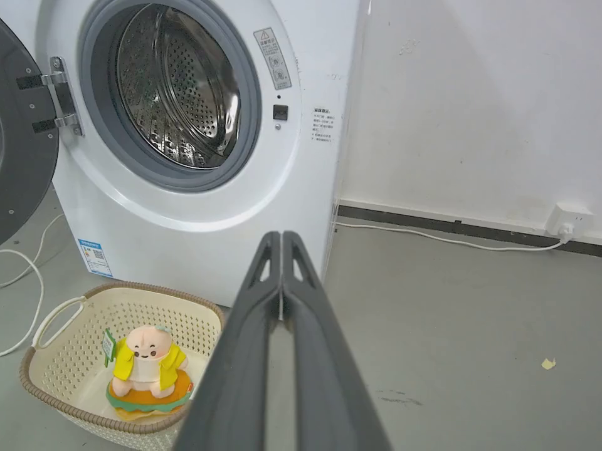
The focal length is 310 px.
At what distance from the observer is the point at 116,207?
614 millimetres

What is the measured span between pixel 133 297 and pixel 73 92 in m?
0.402

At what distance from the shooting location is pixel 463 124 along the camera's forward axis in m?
0.897

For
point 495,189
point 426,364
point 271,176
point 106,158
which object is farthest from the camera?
point 495,189

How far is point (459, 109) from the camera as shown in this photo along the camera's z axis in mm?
878

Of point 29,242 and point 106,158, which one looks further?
point 29,242

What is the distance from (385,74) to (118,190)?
750 mm

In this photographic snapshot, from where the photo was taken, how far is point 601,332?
0.761 m

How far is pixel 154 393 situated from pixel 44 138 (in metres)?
0.484

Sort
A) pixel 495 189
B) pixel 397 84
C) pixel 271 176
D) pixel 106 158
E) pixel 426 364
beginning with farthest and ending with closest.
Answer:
pixel 495 189 > pixel 397 84 > pixel 426 364 > pixel 106 158 > pixel 271 176

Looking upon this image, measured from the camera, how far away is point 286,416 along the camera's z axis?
0.540 meters

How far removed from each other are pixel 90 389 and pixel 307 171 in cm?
57.2

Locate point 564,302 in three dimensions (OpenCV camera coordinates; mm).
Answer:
(684, 200, 841)

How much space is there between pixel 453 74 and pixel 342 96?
589mm

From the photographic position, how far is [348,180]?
1.049m

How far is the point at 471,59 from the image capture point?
31.90 inches

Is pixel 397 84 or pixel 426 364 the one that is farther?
pixel 397 84

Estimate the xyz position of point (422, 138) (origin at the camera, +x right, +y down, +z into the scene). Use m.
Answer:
(0.356, -0.259, 0.937)

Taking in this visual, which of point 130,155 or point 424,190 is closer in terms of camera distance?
point 130,155

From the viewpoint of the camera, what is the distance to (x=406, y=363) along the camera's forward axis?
2.184ft

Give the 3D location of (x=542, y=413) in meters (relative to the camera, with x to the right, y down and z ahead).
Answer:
(0.448, 0.351, 0.592)

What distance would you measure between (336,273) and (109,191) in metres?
0.605

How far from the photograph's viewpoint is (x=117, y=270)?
0.730 metres
